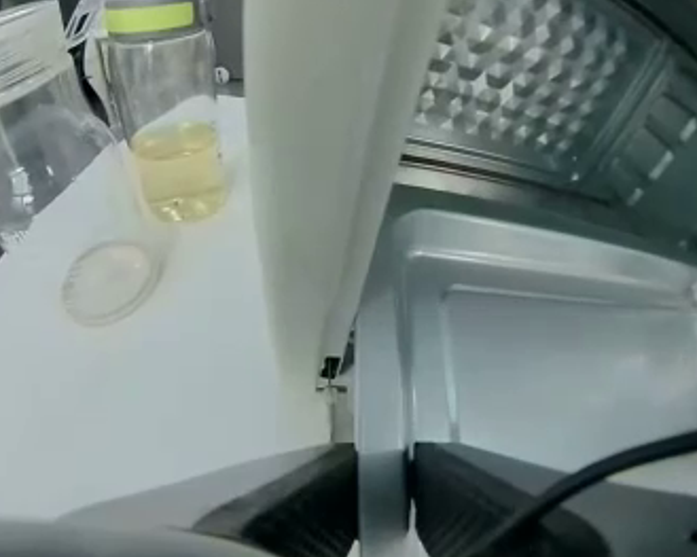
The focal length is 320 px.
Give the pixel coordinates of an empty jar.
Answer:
[18,121]

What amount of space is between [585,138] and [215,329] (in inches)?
16.30

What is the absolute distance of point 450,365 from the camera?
129 mm

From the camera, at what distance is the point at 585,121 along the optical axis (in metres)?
0.28

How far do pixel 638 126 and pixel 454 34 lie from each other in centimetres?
22.3

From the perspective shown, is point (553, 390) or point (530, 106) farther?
point (530, 106)

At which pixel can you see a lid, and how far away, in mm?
(109, 278), 187 mm

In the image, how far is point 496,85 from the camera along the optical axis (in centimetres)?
26.1

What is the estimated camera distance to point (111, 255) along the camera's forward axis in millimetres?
198

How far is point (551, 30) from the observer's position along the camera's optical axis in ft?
0.69

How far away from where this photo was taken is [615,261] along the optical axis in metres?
0.15

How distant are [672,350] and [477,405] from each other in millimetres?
167

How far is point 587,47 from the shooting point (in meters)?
0.22

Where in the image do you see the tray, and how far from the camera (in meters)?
(547, 356), 0.137 meters

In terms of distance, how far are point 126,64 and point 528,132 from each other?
358mm

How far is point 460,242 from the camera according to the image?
0.14m

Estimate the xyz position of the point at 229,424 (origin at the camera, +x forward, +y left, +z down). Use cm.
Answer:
(14.1, 5.7, 6.9)

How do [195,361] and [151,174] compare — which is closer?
[195,361]

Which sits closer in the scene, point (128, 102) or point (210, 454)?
point (210, 454)

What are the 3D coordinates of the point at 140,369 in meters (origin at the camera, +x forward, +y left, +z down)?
(0.154, 0.111, 0.048)
